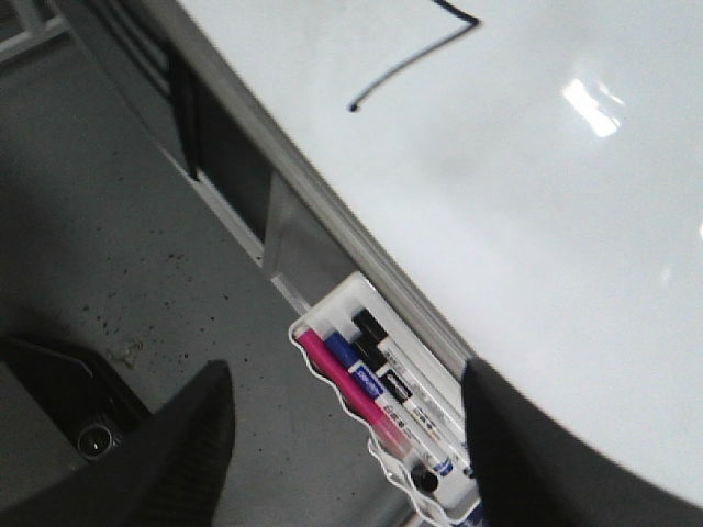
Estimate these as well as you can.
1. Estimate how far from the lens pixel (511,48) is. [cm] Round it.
24 cm
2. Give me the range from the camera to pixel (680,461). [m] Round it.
0.26 m
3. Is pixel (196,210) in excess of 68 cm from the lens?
yes
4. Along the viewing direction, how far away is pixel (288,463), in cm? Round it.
102 cm
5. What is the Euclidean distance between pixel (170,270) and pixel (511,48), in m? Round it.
0.96 m
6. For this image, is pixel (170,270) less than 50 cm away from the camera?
no
